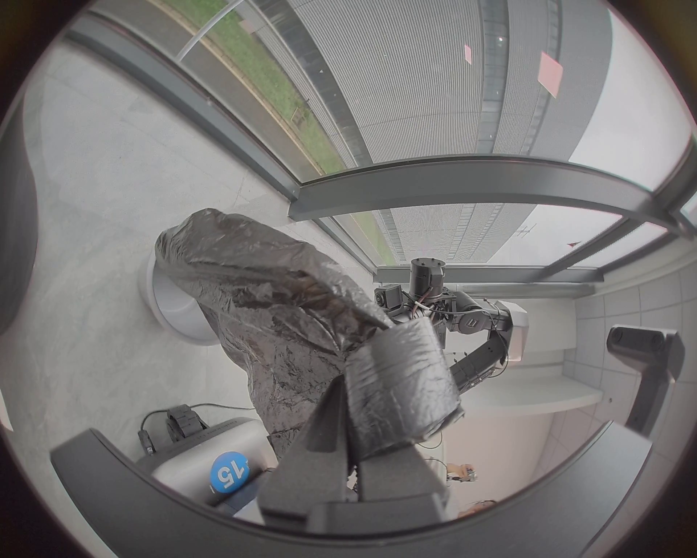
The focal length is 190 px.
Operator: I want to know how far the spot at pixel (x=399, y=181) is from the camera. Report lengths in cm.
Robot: 60.6 cm
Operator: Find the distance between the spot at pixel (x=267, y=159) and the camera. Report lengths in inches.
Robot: 23.7 in
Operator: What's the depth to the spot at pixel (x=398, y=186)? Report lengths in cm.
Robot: 60.5 cm
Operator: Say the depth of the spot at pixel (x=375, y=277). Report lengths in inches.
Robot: 80.6 in
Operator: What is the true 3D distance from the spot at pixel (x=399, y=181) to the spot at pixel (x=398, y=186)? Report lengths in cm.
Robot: 2.3 cm
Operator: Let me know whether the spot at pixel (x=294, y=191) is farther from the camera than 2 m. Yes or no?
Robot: No
